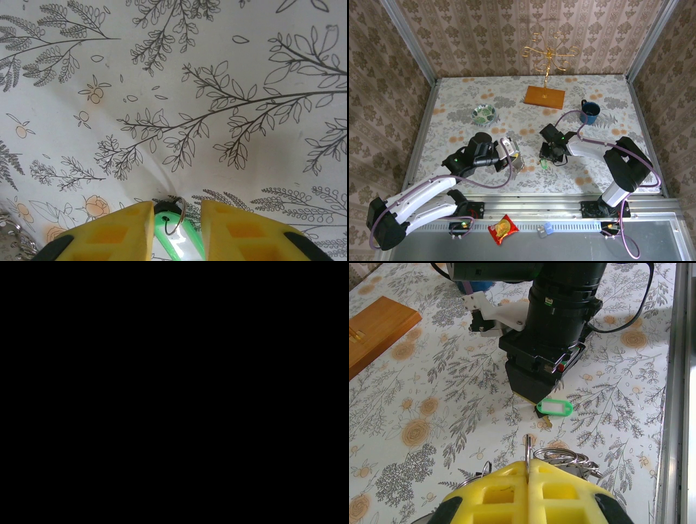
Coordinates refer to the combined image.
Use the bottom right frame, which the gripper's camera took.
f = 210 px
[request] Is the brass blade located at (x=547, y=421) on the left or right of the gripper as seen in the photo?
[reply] right
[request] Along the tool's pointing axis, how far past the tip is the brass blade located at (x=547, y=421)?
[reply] about 6.6 in
